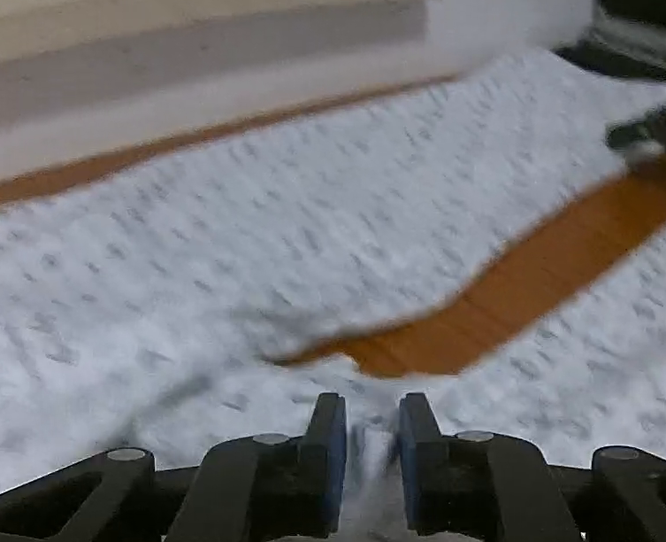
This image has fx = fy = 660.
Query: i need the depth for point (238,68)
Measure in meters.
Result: I'd say 0.468 m.
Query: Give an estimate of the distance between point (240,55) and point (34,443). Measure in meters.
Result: Around 0.340 m.
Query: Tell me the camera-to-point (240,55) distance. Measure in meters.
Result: 0.463 m or so.
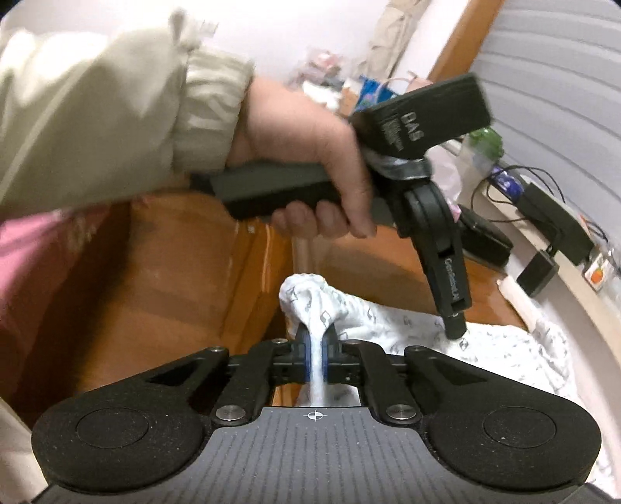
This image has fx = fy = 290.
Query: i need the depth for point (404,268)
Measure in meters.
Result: I'd say 0.317 m.
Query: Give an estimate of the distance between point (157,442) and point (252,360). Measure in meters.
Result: Around 0.046 m.
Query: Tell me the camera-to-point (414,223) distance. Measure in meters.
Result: 0.150 m or so.
